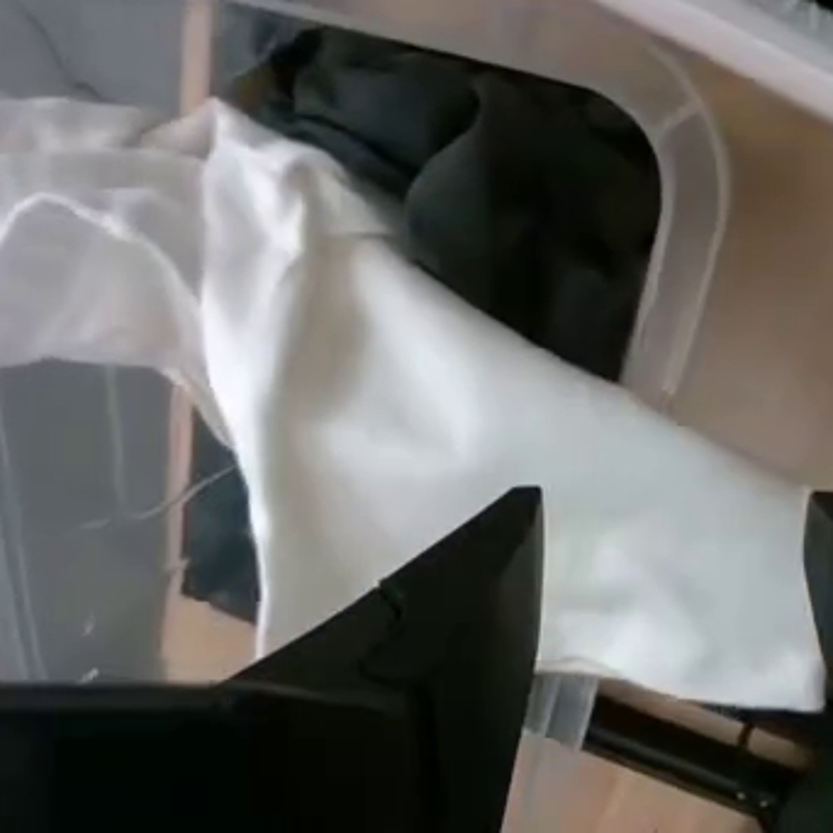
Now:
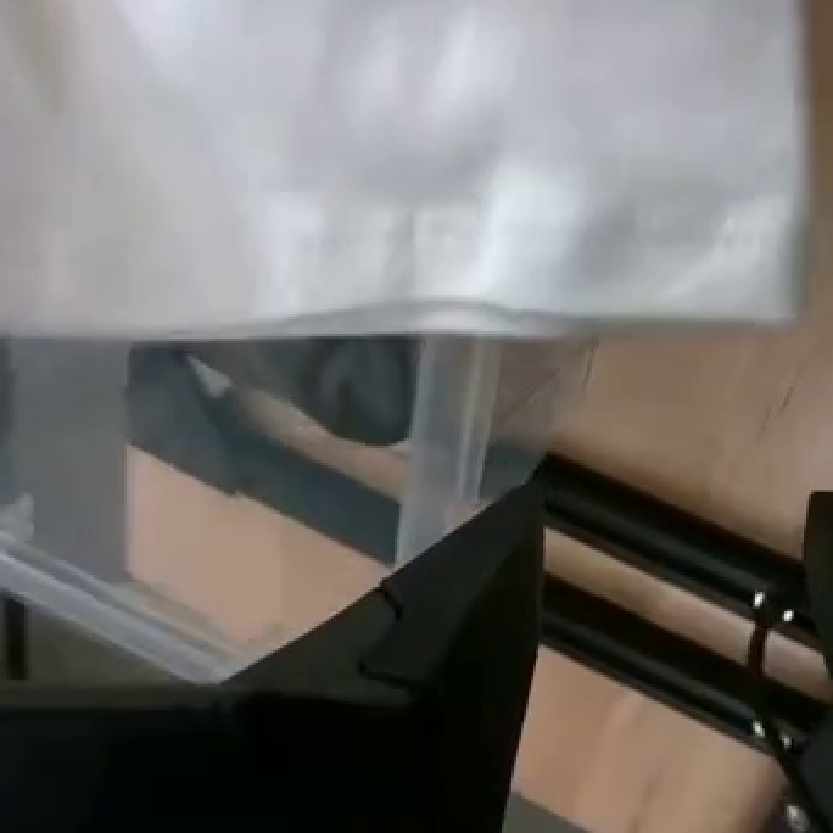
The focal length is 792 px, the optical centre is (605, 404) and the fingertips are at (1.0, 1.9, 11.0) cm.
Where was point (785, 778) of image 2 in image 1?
[761, 829]
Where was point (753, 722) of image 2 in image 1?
[738, 791]
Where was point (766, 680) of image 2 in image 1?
[750, 756]
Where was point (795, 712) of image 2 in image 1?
[771, 778]
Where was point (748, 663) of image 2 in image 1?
[734, 746]
